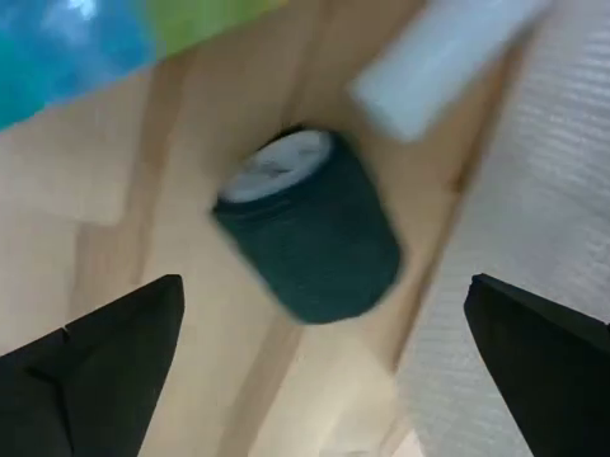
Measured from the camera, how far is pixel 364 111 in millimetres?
149

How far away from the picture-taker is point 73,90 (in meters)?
0.104

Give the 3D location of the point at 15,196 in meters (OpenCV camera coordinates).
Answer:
(-0.092, -0.010, 0.129)

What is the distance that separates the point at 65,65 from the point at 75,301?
91mm

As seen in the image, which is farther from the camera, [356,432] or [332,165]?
[356,432]

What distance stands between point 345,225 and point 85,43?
0.083m

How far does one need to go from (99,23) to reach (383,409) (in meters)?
0.233

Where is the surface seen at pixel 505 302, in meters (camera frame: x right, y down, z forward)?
(0.044, 0.016, 0.092)

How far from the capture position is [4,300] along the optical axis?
14.5 centimetres

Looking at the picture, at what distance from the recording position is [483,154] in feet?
0.524

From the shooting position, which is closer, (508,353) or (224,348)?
(508,353)

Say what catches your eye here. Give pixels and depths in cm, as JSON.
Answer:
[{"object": "dark green roll", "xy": [310, 241], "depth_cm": 12.2}]

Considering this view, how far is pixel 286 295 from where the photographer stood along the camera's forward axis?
0.434 feet

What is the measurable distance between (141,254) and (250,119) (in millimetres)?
64

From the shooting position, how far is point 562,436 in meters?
0.077

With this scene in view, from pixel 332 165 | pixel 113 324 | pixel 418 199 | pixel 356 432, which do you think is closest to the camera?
pixel 113 324

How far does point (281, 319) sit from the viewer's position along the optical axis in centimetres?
18.6

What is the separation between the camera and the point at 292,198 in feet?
0.381
